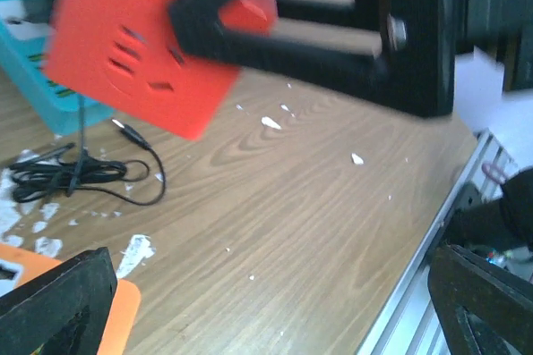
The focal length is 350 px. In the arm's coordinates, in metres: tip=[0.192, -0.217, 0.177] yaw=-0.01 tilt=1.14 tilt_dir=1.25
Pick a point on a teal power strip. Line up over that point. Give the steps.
Teal power strip: pixel (14, 41)
Where the gripper would land: (133, 327)
Offset right in the picture ~ -0.113 m
Offset up in the picture ~ 0.162 m
Picture right, in the arm's axes = (cos(yaw), sin(yaw)) = (cos(-0.01), sin(-0.01)) = (1.000, -0.010)
Picture up, in the arm's axes = (-sin(yaw), cos(yaw)) = (0.010, 1.000)
Move = offset right * picture right + offset up * picture up = -0.113 * (1.000, -0.010) + 0.162 * (0.010, 1.000) = (-0.111, 0.163) m
New position = tip + move = (0.192, -0.217) + (-0.111, 0.163) = (0.081, -0.054) m
Distance to move = sqrt((-0.111)**2 + 0.163**2) = 0.197 m
Lined up before moving (within 0.02 m)? 0.197 >= 0.02, so no
